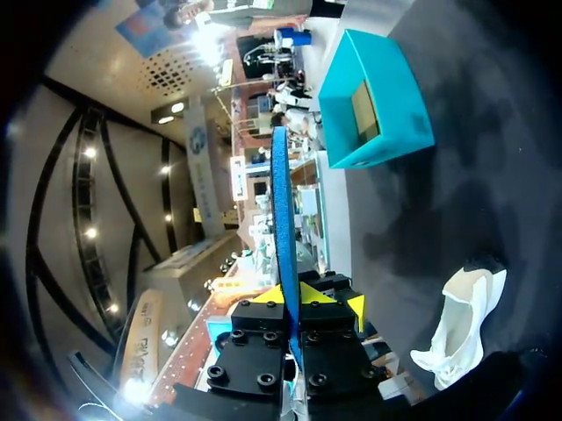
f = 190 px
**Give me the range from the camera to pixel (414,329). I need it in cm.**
36.1 cm

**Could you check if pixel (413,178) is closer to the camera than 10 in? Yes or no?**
no

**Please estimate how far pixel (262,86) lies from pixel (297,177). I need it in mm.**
5749 mm

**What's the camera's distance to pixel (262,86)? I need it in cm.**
525.1 cm

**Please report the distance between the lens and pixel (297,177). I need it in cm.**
149.8 cm

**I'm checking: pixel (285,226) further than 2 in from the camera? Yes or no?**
yes

